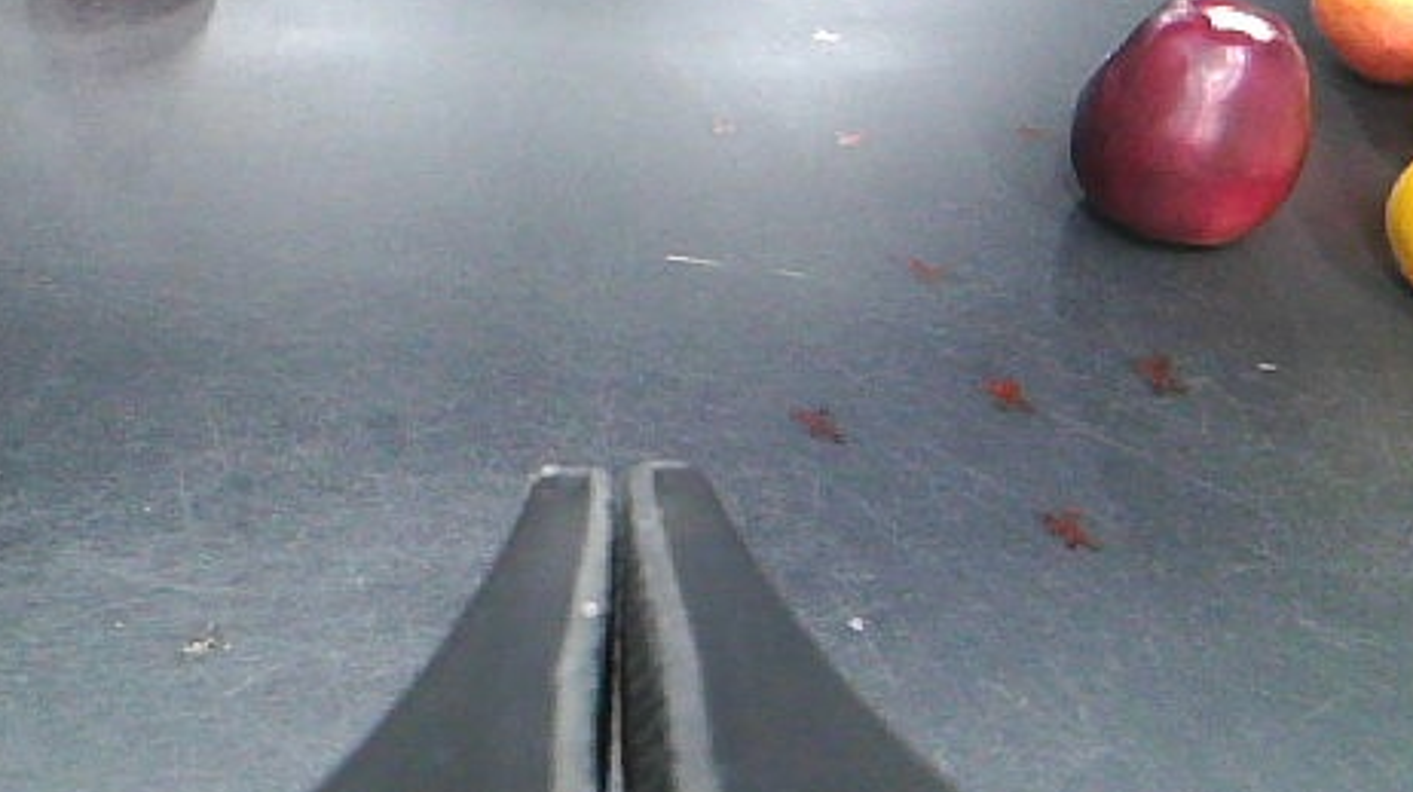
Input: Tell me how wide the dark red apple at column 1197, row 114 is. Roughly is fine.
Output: About 75mm.
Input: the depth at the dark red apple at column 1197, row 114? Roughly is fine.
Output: About 507mm.
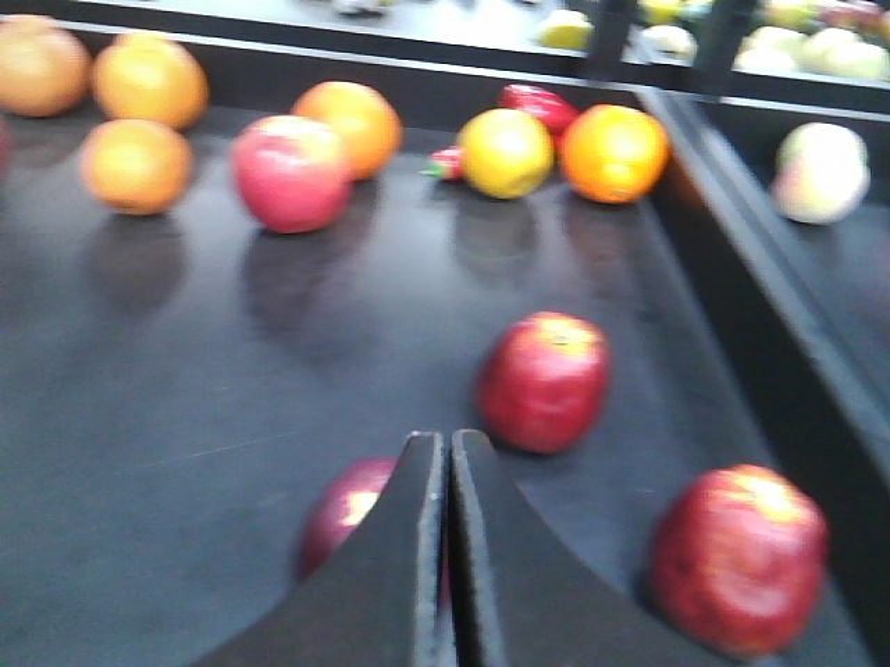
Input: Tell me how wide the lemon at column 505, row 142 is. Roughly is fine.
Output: About 87mm.
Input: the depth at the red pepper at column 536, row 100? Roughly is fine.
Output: About 749mm.
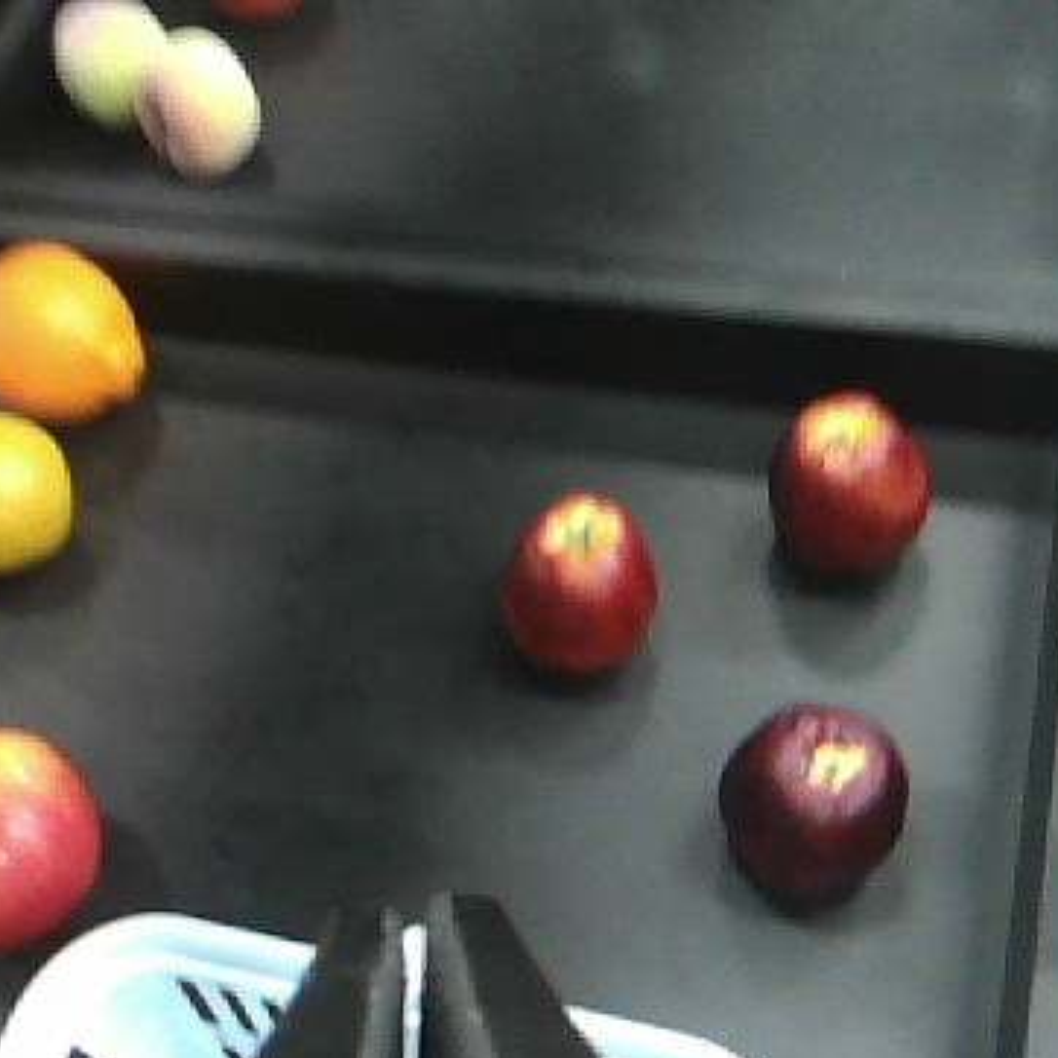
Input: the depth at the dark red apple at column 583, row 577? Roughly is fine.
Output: About 658mm.
